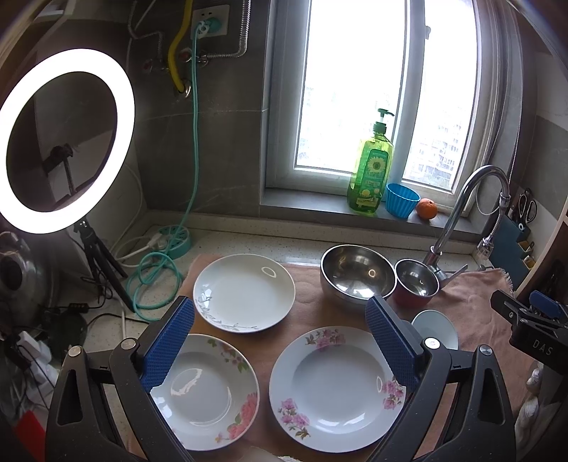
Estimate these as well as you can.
**Question:** Is the separation between the leaf-patterned plate seen at (245, 292) and the camera under 20 inches? True or false?
**Answer:** True

**Question:** The orange seen at (427, 209) is less than 40 inches from camera, true? True or false?
**Answer:** True

**Question:** Hey, which is nearer the camera, the pink-flower plate seen at (209, 391) or the pale blue bowl seen at (438, 327)?
**Answer:** The pink-flower plate

**Question:** Please compare the red-sided steel bowl seen at (416, 283) and the spot at pixel (301, 366) and say which is nearer to the camera.
**Answer:** The spot at pixel (301, 366)

**Question:** What's the depth to the spot at pixel (287, 377)? Roughly is fine.
**Answer:** 10 inches

**Question:** Determine whether the spot at pixel (261, 160) or the large steel bowl seen at (357, 274) is closer to the camera.
**Answer:** The large steel bowl seen at (357, 274)

**Question:** Find the distance between the pale blue bowl seen at (438, 327) and the large steel bowl seen at (357, 274). Roughly is fine.
**Answer:** 8 inches

**Question:** From the viewpoint of this shot, is the spot at pixel (214, 365) under 20 inches away? True or false?
**Answer:** True

